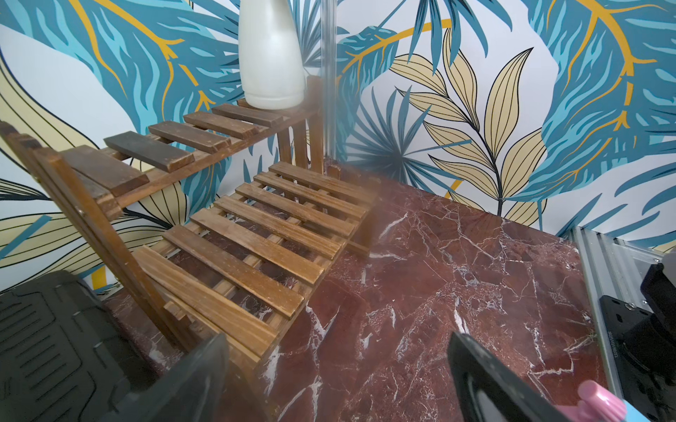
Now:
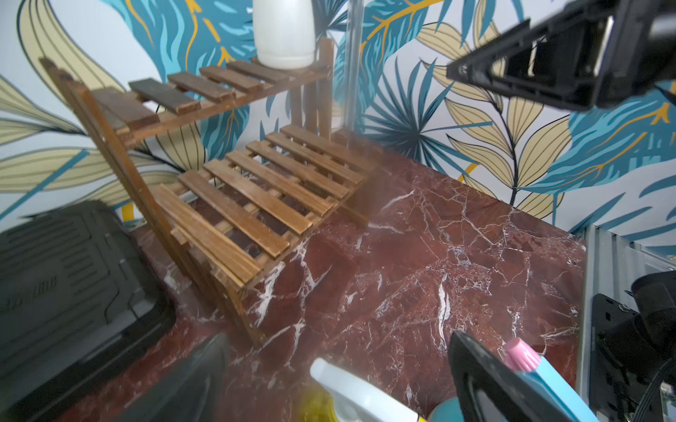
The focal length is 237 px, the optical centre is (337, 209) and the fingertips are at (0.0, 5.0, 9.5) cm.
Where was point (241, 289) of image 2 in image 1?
[257, 364]
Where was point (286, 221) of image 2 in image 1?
[294, 270]
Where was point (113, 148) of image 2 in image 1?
[93, 220]
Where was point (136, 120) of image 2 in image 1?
[120, 184]
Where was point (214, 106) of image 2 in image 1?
[209, 156]
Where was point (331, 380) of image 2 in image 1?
out of view
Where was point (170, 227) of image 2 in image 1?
[163, 300]
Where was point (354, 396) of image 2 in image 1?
out of view
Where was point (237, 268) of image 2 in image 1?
[249, 339]
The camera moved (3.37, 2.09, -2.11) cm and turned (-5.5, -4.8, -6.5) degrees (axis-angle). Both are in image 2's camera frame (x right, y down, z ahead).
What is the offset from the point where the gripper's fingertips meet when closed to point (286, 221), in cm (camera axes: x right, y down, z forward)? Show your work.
Match in image 1: (294, 270)
Lens distortion: small
With the camera's turn undone = (294, 270) rotated by (5.5, 4.8, 6.5) degrees = (310, 242)
Shift in x = 310 − 286 = 24 px
Pixels from centre = 310 − 337 = -27 px
Depth = (focal length × move right − pixels from centre × move ahead) ÷ shift = (237 × 3.37 − (-27) × (-2.11)) ÷ 24 = (798.69 − 56.97) ÷ 24 = 741.72 ÷ 24 = 30.9 cm
Right of the camera ≈ -6.7 cm
Down from the camera ≈ 1.4 cm
Offset = (right, down, depth) − fingertips = (-6.7, 1.4, 30.9) − (0.0, 5.0, 9.5) = (-6.7, -3.6, 21.4) cm
Would closing now pinch that exact spot? no
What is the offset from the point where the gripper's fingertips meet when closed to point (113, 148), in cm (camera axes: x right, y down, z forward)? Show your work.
Match in image 1: (93, 220)
Lens distortion: small, but non-square pixels can throw off triangulation
Depth by eye ≈ 19.9 cm
Right of the camera ≈ -18.9 cm
Down from the camera ≈ -4.9 cm
Offset = (right, down, depth) − fingertips = (-18.9, -4.9, 19.9) − (0.0, 5.0, 9.5) = (-18.9, -9.9, 10.4) cm
Would closing now pinch that exact spot? no
